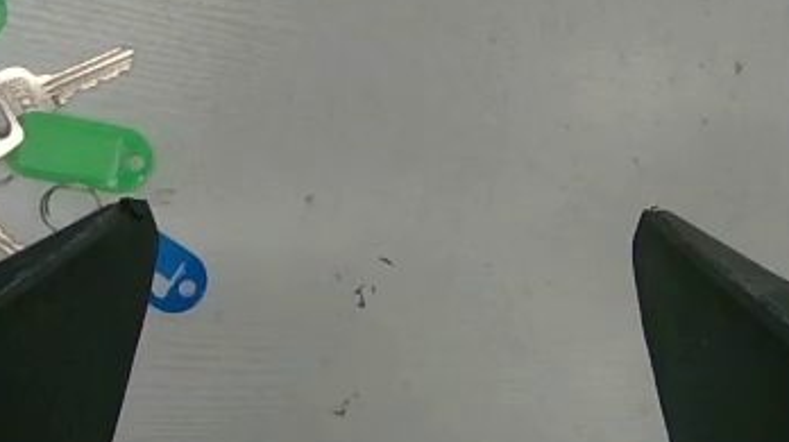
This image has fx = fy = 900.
Q1. Looking at the image, how far left or right of the fingertips is the silver key near x=28, y=91? Use millimeters. Return JSON. Count right as positive.
A1. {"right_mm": -127}

Q2. How far ahead of your fingertips is the silver key near x=28, y=91, counting only the way the gripper faces? Use millimeters. Return JSON.
A2. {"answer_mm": 112}

